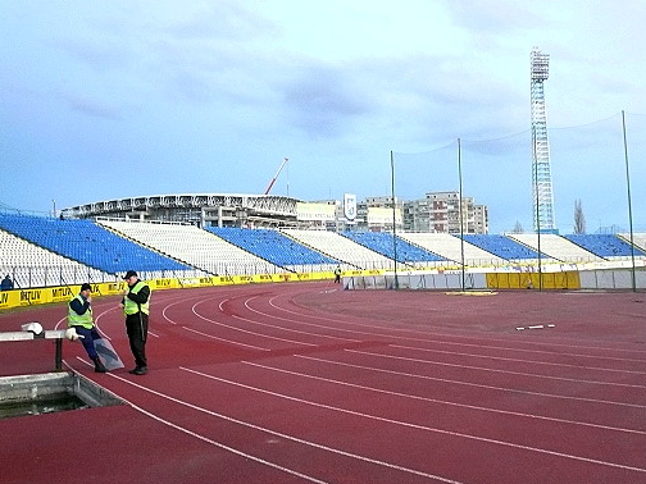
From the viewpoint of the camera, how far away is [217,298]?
106ft

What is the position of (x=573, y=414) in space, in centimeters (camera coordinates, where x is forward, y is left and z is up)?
(715, -294, -202)

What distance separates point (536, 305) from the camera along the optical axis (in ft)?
81.0

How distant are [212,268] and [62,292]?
726 inches

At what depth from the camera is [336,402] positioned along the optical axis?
8.04m

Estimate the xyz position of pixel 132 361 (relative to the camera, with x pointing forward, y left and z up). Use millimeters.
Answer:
(11866, 3685, -2320)

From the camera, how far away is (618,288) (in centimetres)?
3170

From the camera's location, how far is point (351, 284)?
4230 centimetres

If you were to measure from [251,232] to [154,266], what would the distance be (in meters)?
21.6

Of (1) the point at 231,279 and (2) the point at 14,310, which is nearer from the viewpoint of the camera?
(2) the point at 14,310

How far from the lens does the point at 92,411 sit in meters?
7.66

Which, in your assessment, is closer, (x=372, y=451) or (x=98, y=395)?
(x=372, y=451)

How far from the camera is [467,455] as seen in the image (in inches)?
225

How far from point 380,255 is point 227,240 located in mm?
18423

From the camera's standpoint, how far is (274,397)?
8389 mm

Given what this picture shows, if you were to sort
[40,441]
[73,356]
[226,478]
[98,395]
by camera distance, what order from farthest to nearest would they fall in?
[73,356], [98,395], [40,441], [226,478]

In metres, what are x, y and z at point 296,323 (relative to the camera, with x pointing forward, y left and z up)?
(19.32, 0.83, -2.58)

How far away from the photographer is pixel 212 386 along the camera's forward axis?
9.26m

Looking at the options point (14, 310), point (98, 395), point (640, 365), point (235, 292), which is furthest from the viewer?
point (235, 292)

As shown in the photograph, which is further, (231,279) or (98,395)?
(231,279)

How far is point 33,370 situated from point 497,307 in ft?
58.5

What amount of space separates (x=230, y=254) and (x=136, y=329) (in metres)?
47.7

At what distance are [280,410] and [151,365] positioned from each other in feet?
14.6
